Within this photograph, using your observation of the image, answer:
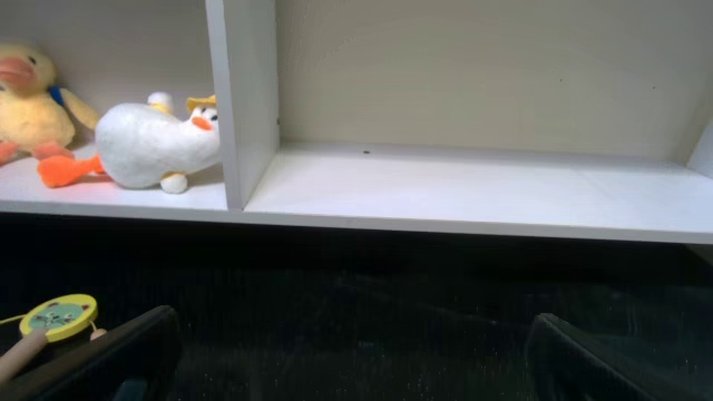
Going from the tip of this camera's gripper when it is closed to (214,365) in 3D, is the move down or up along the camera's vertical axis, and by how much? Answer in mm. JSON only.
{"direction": "down", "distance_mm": 95}

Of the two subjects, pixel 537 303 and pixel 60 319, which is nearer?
pixel 60 319

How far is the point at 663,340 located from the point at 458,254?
0.19m

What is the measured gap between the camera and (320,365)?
0.28m

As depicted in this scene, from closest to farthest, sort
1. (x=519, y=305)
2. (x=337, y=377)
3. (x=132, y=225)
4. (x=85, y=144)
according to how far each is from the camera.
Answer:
(x=337, y=377) < (x=519, y=305) < (x=85, y=144) < (x=132, y=225)

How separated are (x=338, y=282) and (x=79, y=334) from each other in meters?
0.22

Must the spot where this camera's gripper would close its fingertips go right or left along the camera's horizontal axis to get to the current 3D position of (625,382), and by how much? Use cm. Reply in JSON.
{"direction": "right", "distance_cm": 4.8}

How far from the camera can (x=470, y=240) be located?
1.474 feet

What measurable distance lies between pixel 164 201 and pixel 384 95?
27.5 cm

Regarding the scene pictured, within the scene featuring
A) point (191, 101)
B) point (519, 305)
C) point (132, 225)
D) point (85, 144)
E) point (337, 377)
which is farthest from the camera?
point (132, 225)

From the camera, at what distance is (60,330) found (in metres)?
0.28

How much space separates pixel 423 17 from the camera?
407 mm

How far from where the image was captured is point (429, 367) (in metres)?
0.29

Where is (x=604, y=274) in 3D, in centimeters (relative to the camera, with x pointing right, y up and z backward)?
(27.3, -7.7, -39.6)

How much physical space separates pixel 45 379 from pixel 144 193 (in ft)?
0.94

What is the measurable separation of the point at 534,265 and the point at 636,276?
0.353ft

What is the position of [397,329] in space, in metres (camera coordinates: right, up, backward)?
(0.037, -0.110, -0.320)

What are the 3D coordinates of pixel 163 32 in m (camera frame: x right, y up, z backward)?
(-0.211, 0.189, -0.399)

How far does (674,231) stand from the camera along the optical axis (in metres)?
0.30

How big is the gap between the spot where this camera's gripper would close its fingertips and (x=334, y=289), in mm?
270

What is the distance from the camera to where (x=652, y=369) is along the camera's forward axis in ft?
0.96

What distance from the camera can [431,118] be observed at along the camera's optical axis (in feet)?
1.50

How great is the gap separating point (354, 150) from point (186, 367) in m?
0.29

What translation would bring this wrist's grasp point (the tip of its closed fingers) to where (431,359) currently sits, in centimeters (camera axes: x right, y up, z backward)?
(6.2, -9.5, -19.4)

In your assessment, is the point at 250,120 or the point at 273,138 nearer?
the point at 250,120

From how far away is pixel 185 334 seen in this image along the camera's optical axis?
1.006ft

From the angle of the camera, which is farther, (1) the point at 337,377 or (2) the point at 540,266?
(2) the point at 540,266
